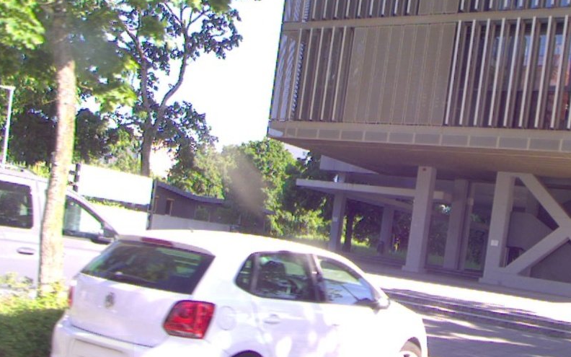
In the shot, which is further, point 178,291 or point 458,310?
point 458,310

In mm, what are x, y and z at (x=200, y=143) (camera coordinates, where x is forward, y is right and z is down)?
(32397, -3577, -1429)

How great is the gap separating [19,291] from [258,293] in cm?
317

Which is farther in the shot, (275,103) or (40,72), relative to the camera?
(275,103)

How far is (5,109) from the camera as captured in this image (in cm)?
2925

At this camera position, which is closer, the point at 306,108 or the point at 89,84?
the point at 89,84

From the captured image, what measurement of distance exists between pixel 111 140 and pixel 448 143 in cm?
1754

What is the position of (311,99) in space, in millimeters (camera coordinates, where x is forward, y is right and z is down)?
(28171, 1131, -2892)

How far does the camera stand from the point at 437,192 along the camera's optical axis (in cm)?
3237

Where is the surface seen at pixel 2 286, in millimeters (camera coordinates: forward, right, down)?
(7824, -2885, 1102)

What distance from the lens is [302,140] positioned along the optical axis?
2810 centimetres

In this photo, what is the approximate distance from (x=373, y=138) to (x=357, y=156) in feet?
13.8

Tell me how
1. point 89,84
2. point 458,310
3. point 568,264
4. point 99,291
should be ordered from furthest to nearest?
point 568,264 → point 458,310 → point 89,84 → point 99,291

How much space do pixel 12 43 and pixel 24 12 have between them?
1.55 meters

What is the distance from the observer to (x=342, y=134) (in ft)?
88.2

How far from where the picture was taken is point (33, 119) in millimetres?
36272

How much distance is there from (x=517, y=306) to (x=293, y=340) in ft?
40.4

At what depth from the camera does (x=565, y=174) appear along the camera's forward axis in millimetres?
25563

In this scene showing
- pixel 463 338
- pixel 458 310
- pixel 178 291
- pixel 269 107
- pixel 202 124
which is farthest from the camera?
pixel 202 124

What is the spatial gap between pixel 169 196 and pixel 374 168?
3851cm

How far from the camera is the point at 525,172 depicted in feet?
87.8

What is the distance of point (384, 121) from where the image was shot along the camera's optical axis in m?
25.7

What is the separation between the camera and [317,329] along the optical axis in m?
5.82
